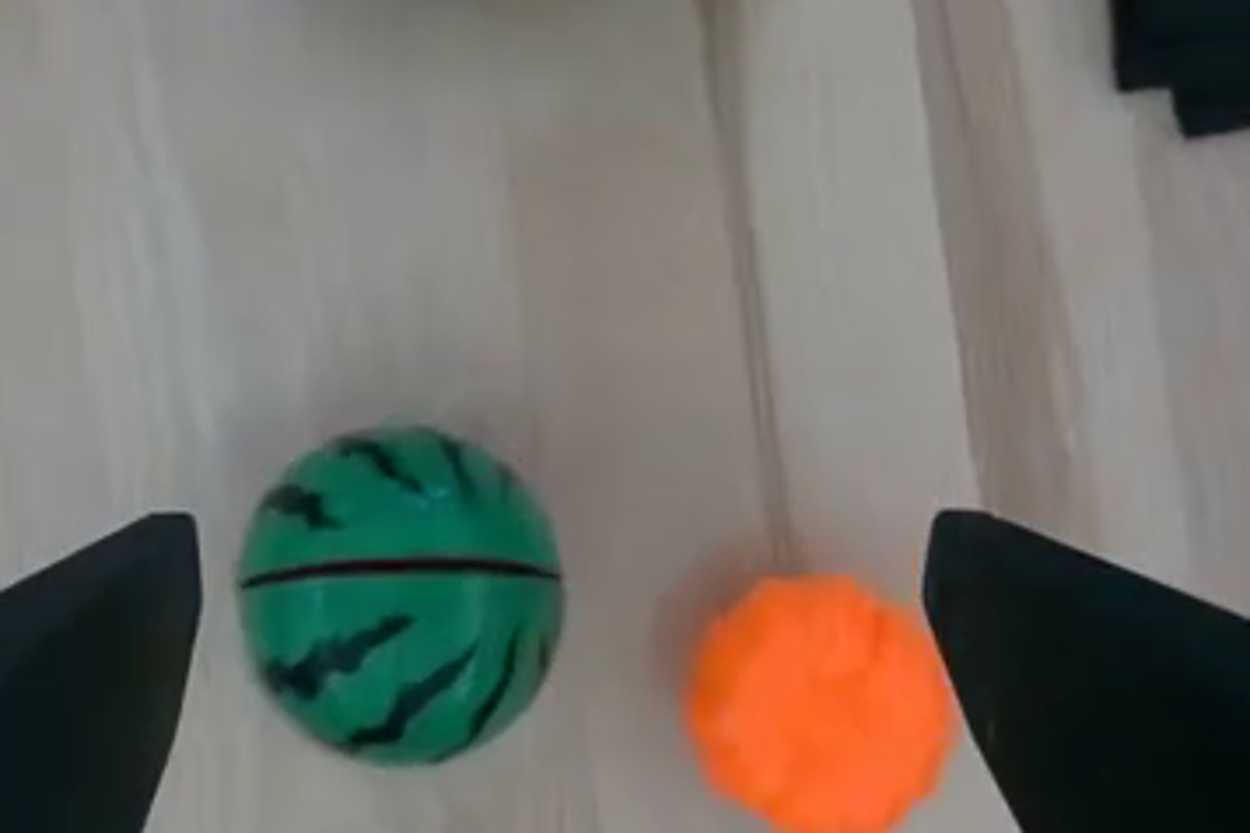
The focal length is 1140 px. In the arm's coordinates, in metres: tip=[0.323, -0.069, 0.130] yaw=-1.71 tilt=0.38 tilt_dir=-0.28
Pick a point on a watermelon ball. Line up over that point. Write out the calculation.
Watermelon ball: at (404, 596)
Going straight down, the gripper lands at: (501, 500)
Offset right in the picture ≈ -0.017 m
Offset up in the picture ≈ -0.015 m
Picture right, in the arm's axes = (cos(yaw), sin(yaw)) = (cos(-1.71), sin(-1.71)) = (-0.139, -0.990)
Picture up, in the arm's axes = (-sin(yaw), cos(yaw)) = (0.990, -0.139)
Move = offset right × picture right + offset up × picture up = -0.017 × (-0.139, -0.990) + (-0.015) × (0.990, -0.139) = (-0.012, 0.019) m
Target = tip + move = (0.323, -0.069) + (-0.012, 0.019) = (0.311, -0.050) m
Length of the move = √((-0.012)² + 0.019²) = 0.022 m
Lined up to begin with (within 0.02 m)? 0.022 ≥ 0.02, so no
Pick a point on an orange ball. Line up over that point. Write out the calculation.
Orange ball: at (821, 705)
Going straight down, the gripper lands at: (501, 500)
Offset right in the picture ≈ 0.060 m
Offset up in the picture ≈ -0.039 m
Picture right, in the arm's axes = (cos(yaw), sin(yaw)) = (cos(-1.71), sin(-1.71)) = (-0.139, -0.990)
Picture up, in the arm's axes = (-sin(yaw), cos(yaw)) = (0.990, -0.139)
Move = offset right × picture right + offset up × picture up = 0.060 × (-0.139, -0.990) + (-0.039) × (0.990, -0.139) = (-0.047, -0.054) m
Target = tip + move = (0.323, -0.069) + (-0.047, -0.054) = (0.276, -0.123) m
Length of the move = √((-0.047)² + (-0.054)²) = 0.072 m
Lined up to begin with (within 0.02 m)? 0.072 ≥ 0.02, so no
